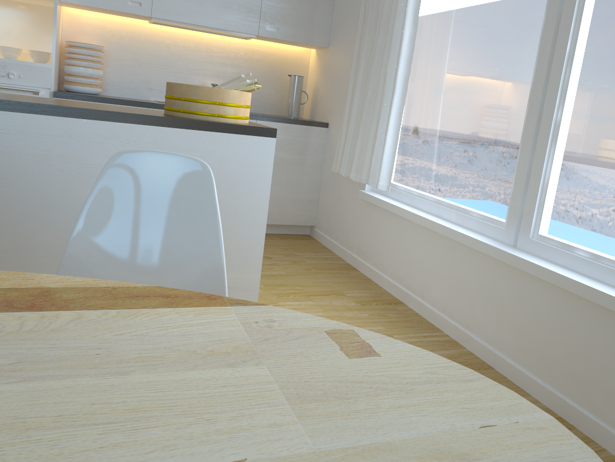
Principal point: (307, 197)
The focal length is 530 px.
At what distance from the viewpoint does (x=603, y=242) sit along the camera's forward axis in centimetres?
205

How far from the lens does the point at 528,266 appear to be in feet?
7.22

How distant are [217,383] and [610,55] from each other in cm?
207

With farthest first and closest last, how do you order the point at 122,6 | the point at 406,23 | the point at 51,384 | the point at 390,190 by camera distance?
the point at 122,6 > the point at 390,190 > the point at 406,23 > the point at 51,384

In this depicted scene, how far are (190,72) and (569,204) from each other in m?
3.17

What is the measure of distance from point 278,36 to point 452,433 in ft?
12.9

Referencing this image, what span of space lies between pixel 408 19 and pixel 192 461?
3.03 metres

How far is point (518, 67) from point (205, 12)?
240 centimetres

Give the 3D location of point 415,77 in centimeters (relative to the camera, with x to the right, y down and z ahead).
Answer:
(67, -74, 331)

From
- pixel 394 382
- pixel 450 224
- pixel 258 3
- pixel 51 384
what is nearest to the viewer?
pixel 51 384

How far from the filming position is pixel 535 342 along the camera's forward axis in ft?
7.25

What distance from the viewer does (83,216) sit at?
1.30 meters

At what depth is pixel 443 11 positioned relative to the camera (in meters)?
3.08

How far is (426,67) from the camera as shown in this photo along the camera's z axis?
3.21m

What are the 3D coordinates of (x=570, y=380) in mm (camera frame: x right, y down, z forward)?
(1010, 703, 2043)

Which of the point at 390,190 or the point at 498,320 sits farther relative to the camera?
the point at 390,190

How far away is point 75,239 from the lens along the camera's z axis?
4.26ft

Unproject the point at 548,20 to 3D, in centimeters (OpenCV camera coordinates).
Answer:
(105, -77, 231)

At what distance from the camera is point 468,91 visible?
2831 millimetres

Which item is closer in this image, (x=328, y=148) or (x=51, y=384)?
(x=51, y=384)

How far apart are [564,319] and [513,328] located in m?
0.28

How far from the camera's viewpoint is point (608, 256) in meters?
2.02

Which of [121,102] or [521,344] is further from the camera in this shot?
[121,102]
